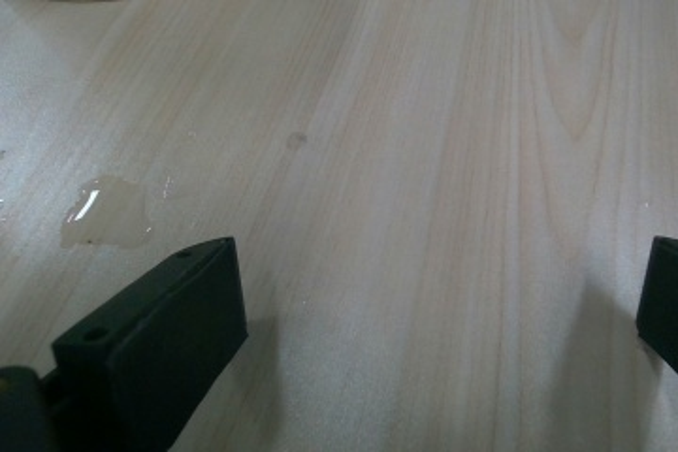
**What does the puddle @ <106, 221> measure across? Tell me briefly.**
2.0 centimeters, roughly.

